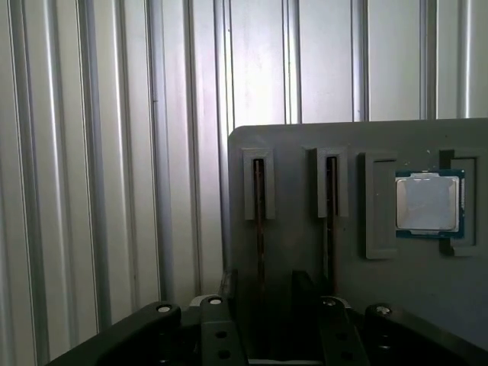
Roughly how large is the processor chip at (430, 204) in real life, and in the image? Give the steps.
Real span: about 3.6 cm
Edge pixels: (430, 171), (430, 237)
Span in the image = 237 - 171 = 66 px
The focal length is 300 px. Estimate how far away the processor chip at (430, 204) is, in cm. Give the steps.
Depth = focal length * real span / span in the image = 300 * 3.6 / 66 = 16.4 cm
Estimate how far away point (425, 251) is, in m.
0.170
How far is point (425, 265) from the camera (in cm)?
17.0
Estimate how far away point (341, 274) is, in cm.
17.1
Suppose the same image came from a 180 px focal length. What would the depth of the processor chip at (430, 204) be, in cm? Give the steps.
Depth = focal length * real span / span in the image = 180 * 3.6 / 66 = 9.8 cm
